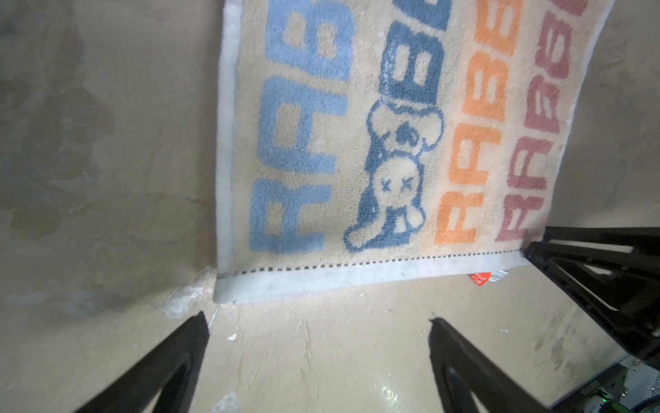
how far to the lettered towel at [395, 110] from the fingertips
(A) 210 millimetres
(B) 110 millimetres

B

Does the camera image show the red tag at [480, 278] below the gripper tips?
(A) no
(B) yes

A

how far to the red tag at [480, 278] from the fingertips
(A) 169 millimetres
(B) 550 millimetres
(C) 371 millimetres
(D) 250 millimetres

A

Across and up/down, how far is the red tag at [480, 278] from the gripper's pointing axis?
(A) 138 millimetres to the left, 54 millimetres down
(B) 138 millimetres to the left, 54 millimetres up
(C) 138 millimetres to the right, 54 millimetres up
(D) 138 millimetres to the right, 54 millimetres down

D

